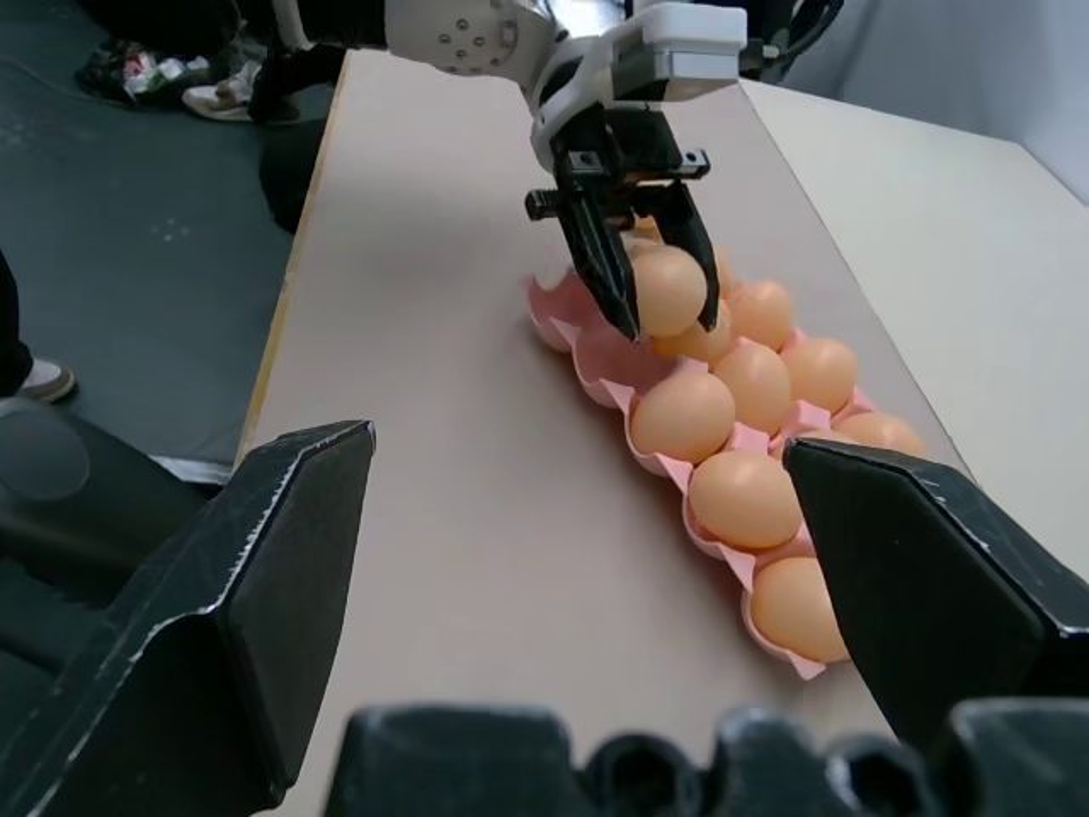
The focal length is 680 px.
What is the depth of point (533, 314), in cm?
34.7
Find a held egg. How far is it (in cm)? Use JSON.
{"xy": [667, 291], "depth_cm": 30.0}
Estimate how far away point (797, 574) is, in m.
0.256
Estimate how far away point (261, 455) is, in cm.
7.6
